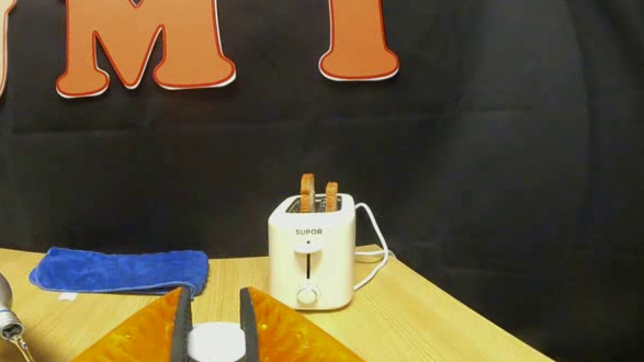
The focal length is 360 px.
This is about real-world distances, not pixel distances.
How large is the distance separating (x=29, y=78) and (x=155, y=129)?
0.308m

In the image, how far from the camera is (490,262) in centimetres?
72.5

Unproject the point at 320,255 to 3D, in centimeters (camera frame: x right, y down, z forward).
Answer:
(0.3, 11.1, 46.1)

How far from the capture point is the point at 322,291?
472 mm

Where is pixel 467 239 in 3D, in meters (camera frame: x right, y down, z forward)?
(0.327, 0.149, 0.713)

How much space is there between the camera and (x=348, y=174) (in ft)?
2.190

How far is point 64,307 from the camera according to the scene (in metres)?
0.415

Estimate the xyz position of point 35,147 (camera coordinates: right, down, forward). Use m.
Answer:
(-0.561, -0.061, 0.522)

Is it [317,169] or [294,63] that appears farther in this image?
[317,169]

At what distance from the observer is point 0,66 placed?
45.3 centimetres

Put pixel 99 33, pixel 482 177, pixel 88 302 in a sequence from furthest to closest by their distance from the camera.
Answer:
pixel 482 177, pixel 99 33, pixel 88 302

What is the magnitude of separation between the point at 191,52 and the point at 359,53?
30.6 centimetres

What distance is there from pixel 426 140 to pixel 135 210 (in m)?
0.585

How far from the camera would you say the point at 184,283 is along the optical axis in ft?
1.742

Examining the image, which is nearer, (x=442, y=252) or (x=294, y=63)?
(x=294, y=63)

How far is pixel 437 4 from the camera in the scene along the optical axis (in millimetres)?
591

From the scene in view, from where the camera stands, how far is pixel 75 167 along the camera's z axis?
0.554m

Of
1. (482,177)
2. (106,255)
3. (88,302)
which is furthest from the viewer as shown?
(482,177)

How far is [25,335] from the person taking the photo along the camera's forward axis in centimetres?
31.6

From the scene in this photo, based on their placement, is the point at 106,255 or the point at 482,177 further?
the point at 482,177

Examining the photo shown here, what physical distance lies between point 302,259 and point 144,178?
1.155 feet

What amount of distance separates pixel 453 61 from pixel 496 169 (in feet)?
0.847

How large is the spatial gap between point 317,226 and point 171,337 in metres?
0.355
